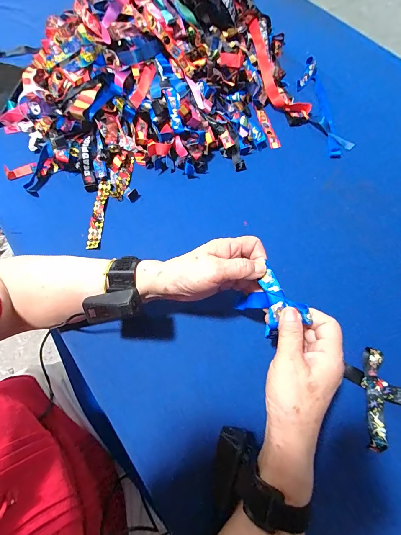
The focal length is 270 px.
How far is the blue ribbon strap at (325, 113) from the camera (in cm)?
57.6
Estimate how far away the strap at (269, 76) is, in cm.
57.8
